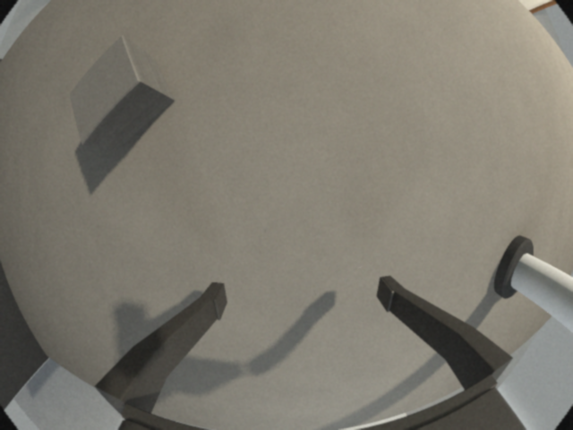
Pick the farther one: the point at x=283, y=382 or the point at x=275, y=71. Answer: The point at x=283, y=382
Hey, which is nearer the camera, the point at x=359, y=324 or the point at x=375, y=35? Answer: The point at x=375, y=35
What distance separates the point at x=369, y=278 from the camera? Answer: Around 6.5 inches
